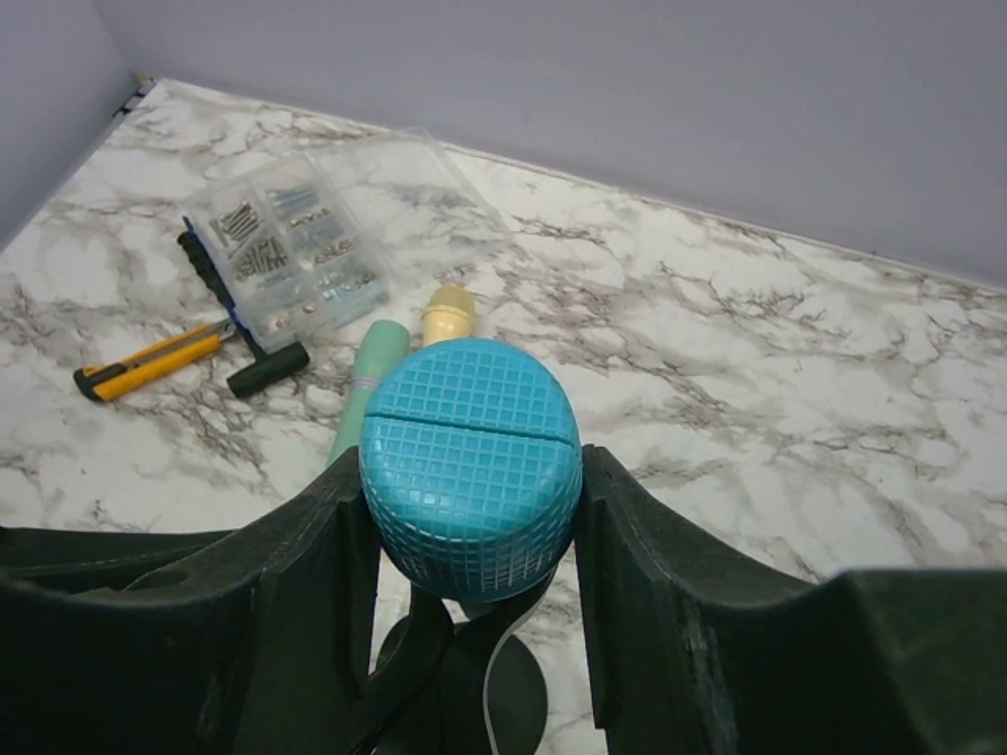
Measured across, the blue microphone seen at column 468, row 463 comes to 4.0 centimetres.
Relative to the camera, the blue microphone seen at column 468, row 463 sits at a depth of 10.9 centimetres.
